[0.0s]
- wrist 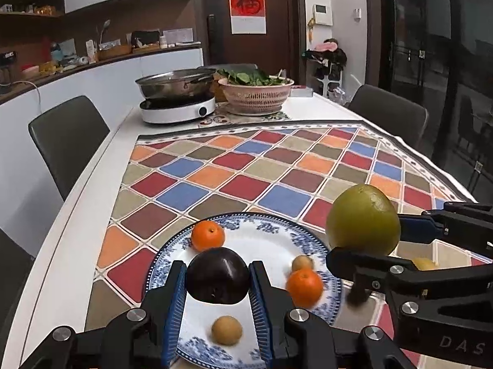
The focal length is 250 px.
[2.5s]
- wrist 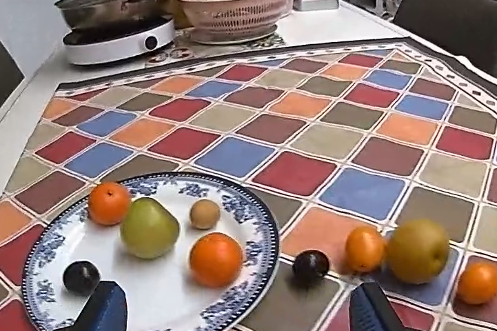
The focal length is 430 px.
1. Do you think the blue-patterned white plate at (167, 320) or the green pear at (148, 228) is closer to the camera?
the blue-patterned white plate
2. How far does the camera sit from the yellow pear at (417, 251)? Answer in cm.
27.4 cm
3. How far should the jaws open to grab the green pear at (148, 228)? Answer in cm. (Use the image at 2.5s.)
4.8 cm
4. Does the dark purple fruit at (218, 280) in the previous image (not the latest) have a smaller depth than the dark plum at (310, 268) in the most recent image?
yes
